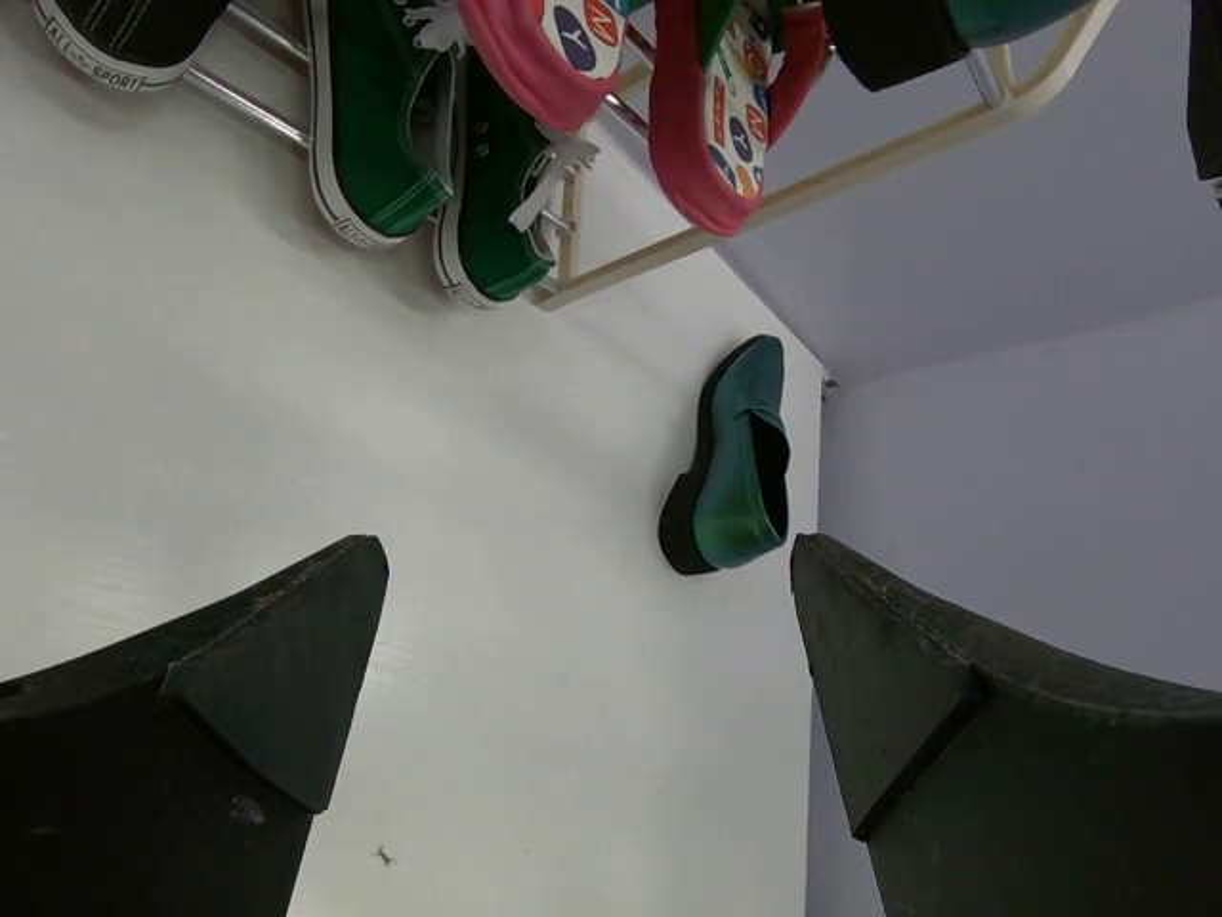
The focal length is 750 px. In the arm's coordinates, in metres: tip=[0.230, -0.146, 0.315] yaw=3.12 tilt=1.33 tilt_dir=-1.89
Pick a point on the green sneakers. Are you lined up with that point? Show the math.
Green sneakers: pixel (411, 115)
Where the gripper would land, going straight down: (89, 632)
Offset right in the image ≈ 0.092 m
Offset up in the image ≈ 0.307 m
Image right, in the arm's axes = (cos(yaw), sin(yaw)) = (cos(3.12), sin(3.12)) = (-1.000, 0.022)
Image up, in the arm's axes = (-sin(yaw), cos(yaw)) = (-0.022, -1.000)
Move = offset right × image right + offset up × image up = 0.092 × (-1.000, 0.022) + 0.307 × (-0.022, -1.000) = (-0.099, -0.305) m
New position = tip + move = (0.230, -0.146) + (-0.099, -0.305) = (0.131, -0.451) m
Distance to move = √((-0.099)² + (-0.305)²) = 0.321 m
Lined up (within 0.02 m)? 0.321 ≥ 0.02, so no
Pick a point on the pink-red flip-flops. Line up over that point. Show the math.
Pink-red flip-flops: pixel (716, 106)
Where the gripper would land, going straight down: (89, 632)
Offset right in the image ≈ 0.178 m
Offset up in the image ≈ 0.278 m
Image right, in the arm's axes = (cos(yaw), sin(yaw)) = (cos(3.12), sin(3.12)) = (-1.000, 0.022)
Image up, in the arm's axes = (-sin(yaw), cos(yaw)) = (-0.022, -1.000)
Move = offset right × image right + offset up × image up = 0.178 × (-1.000, 0.022) + 0.278 × (-0.022, -1.000) = (-0.184, -0.274) m
New position = tip + move = (0.230, -0.146) + (-0.184, -0.274) = (0.046, -0.420) m
Distance to move = √((-0.184)² + (-0.274)²) = 0.330 m
Lined up before moving (within 0.02 m)? 0.330 ≥ 0.02, so no
